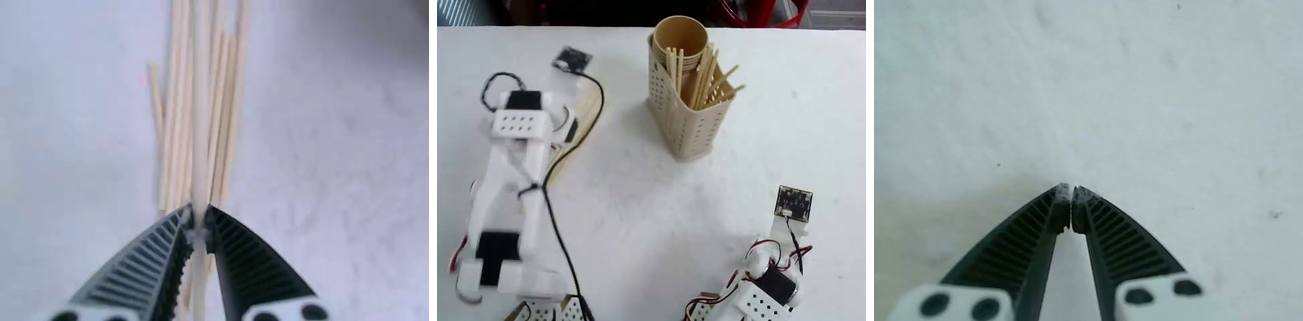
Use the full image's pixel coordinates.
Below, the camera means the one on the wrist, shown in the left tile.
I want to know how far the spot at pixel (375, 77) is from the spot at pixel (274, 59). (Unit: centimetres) 6.3 cm
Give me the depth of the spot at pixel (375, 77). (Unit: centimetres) 18.9 cm
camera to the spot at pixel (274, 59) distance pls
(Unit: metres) 0.191 m
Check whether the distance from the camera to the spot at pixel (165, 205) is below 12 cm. No
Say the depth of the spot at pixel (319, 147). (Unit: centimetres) 20.2 cm
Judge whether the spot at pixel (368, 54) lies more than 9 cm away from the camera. Yes
